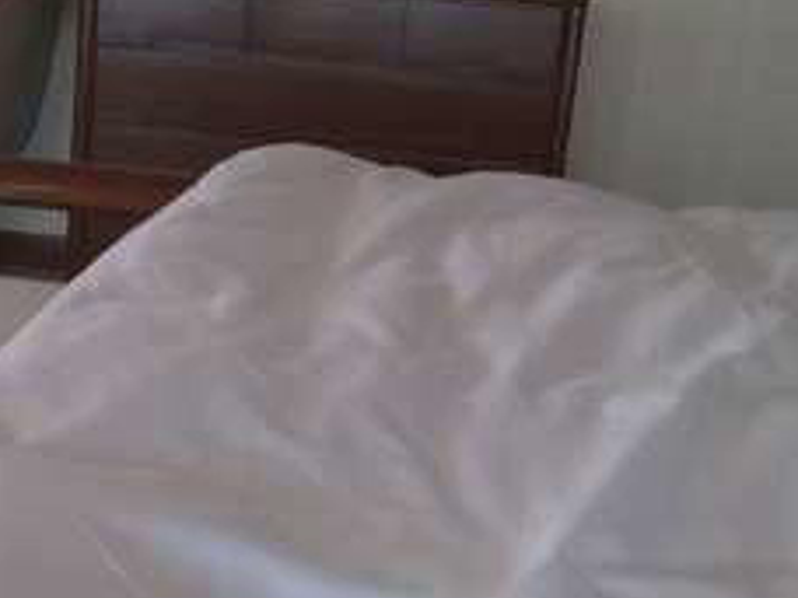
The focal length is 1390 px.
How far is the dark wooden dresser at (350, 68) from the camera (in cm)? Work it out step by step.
True span: about 112.6 cm
Opposite edges: (81, 56), (574, 79)
Span in the image = sqrt((574 - 81)^2 + (79 - 56)^2) = 494 px
Distance from the camera = focal length * true span / span in the image = 1390 * 112.6 / 494 = 316.8 cm
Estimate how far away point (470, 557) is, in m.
0.584
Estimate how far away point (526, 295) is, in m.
1.052
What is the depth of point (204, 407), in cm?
68.3
